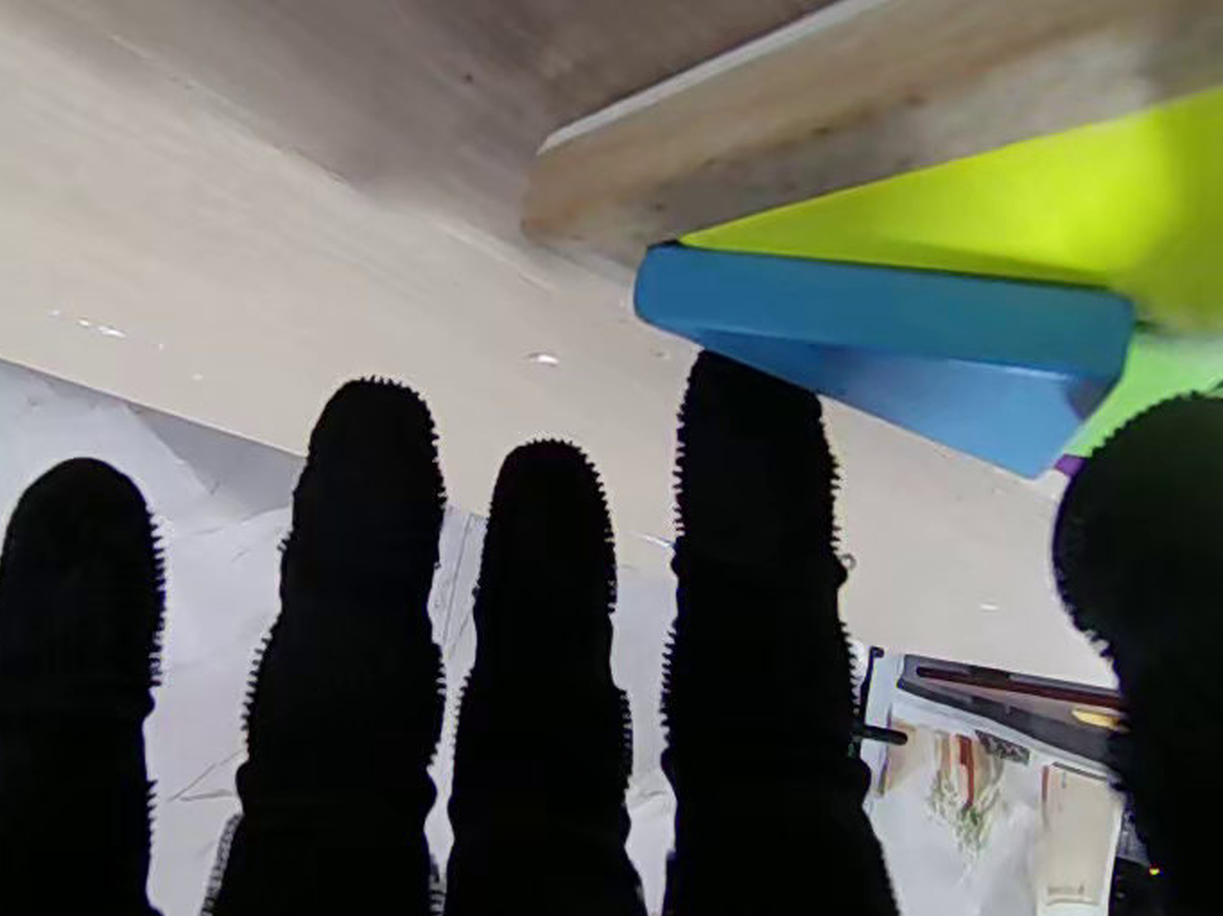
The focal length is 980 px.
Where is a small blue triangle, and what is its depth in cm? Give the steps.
Position in the image: (972, 359)
Edge pixels: (692, 341), (1113, 388)
Span in pixels = sqrt((1113 - 692)^2 + (388 - 341)^2) = 424 px
Real span: about 3.9 cm
Distance from the camera = focal length * real span / span in pixels = 980 * 3.9 / 424 = 9.0 cm
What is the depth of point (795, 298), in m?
0.09
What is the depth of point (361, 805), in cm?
9.7
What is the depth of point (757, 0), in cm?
8.5
